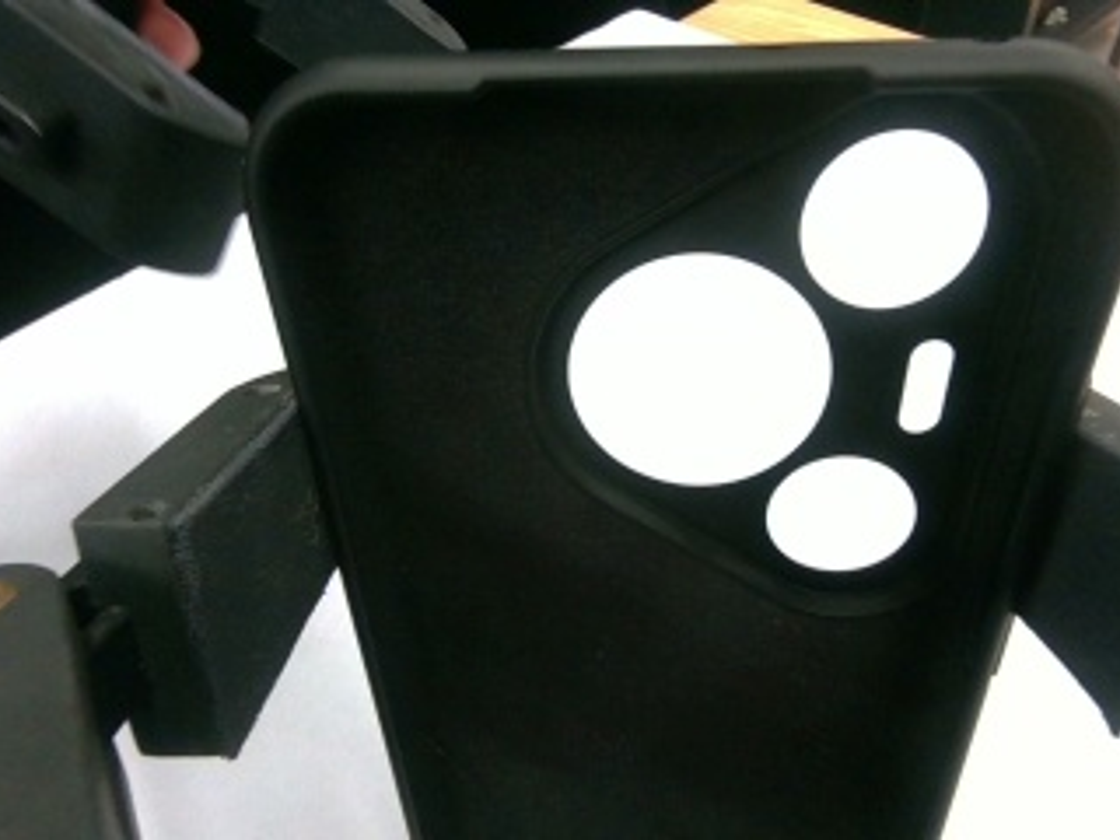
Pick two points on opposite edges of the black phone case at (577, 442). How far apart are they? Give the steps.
Real size ≈ 7.4 cm
Endpoints: (312, 445), (1068, 437)
Size in pixels = √((1068 - 312)² + (445 - 437)²) = 756 px
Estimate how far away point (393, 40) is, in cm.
15.0
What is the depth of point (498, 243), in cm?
6.6
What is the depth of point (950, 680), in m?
0.09
